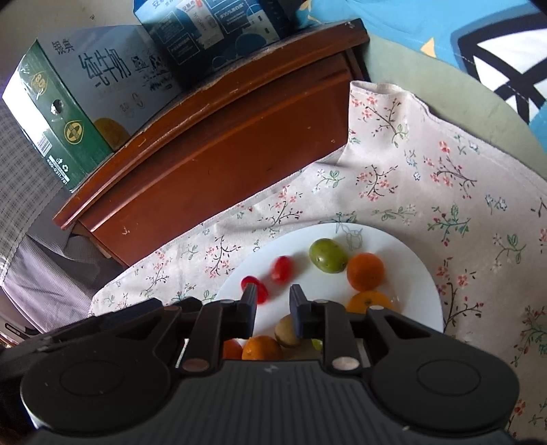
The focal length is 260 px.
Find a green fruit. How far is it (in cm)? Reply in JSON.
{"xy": [327, 255], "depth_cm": 20.6}
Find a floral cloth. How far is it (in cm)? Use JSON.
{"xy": [410, 178], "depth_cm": 23.7}
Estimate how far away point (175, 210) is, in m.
0.334
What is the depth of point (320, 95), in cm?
26.0
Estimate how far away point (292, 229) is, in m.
0.271
